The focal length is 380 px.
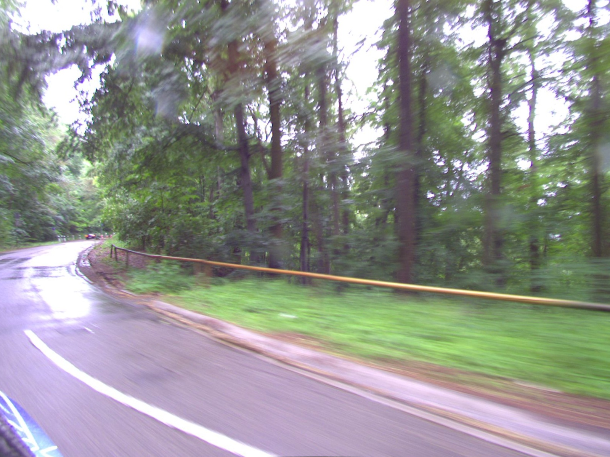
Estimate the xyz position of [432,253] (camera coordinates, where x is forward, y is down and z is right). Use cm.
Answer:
(1706, 109, 583)

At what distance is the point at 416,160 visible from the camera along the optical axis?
34.0 ft

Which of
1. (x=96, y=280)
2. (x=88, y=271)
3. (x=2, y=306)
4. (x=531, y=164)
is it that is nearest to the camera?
(x=2, y=306)

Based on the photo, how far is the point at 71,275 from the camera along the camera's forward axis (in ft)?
46.4

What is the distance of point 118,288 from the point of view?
1160 cm

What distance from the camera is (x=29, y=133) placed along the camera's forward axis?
3988 cm

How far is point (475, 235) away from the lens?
19.9m

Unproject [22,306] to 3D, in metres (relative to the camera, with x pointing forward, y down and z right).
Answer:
(8.26, 1.59, -5.93)

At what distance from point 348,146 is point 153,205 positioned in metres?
21.7

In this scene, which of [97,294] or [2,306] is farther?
[97,294]

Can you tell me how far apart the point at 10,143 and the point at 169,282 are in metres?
41.2

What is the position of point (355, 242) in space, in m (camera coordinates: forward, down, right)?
(15.00, 0.52, 2.03)

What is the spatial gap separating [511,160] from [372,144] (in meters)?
16.8

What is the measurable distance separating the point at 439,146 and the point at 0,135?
39.2m

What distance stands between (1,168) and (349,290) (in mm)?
46472

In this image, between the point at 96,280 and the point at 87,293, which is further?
the point at 96,280

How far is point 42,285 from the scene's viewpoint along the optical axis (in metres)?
11.5

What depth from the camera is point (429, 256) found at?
16.9 m

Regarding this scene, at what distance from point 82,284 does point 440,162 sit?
60.4 ft

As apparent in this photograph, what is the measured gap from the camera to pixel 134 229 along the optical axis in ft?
92.9

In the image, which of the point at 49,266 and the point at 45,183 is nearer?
the point at 49,266

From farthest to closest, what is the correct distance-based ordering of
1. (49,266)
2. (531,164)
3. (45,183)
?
(45,183) > (531,164) > (49,266)

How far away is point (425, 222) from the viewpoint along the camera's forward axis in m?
17.4
